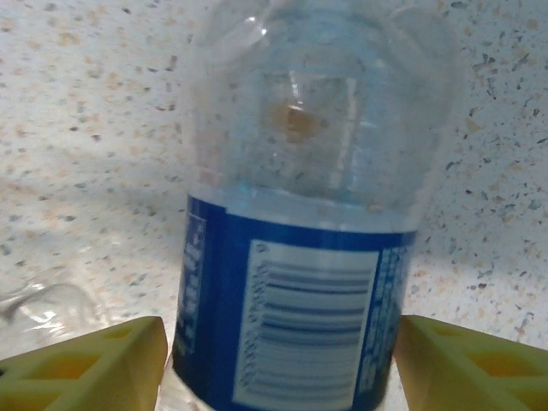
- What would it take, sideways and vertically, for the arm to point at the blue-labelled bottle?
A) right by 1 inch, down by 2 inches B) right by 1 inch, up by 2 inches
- B)
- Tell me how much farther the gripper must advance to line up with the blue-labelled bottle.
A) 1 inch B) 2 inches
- B)
